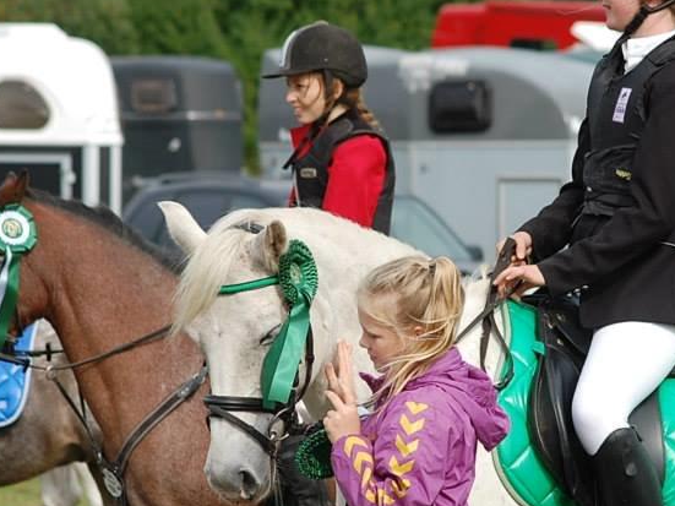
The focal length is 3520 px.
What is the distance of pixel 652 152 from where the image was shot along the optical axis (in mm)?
9529

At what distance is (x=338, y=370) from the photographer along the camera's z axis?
8.25 m

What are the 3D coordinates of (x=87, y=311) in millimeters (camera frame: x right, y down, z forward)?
(-898, 211, 12648)

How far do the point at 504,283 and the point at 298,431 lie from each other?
706 millimetres

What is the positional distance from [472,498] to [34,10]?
55.4 m

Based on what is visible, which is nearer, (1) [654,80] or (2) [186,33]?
(1) [654,80]

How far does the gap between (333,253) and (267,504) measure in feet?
7.74

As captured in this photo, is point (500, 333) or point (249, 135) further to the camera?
point (249, 135)

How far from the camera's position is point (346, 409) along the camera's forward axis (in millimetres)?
8178

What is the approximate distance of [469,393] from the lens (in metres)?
8.24

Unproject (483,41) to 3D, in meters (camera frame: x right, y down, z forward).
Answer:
(1.68, -2.45, 40.59)

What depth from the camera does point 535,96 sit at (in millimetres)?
31176

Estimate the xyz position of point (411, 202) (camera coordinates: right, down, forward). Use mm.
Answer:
(583, -398, 27874)

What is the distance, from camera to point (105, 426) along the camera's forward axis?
40.7 feet

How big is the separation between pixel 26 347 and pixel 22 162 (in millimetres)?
13409

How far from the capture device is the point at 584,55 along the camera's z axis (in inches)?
1332

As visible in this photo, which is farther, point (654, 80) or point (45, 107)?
point (45, 107)

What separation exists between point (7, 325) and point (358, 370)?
10.4 feet

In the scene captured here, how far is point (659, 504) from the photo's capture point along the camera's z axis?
9.62 m

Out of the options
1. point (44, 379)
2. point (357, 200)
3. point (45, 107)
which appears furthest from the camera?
point (45, 107)

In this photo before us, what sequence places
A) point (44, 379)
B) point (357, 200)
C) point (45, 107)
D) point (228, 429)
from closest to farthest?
point (228, 429)
point (357, 200)
point (44, 379)
point (45, 107)

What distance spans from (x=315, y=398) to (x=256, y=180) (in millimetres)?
18823

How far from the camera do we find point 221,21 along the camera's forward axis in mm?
66212
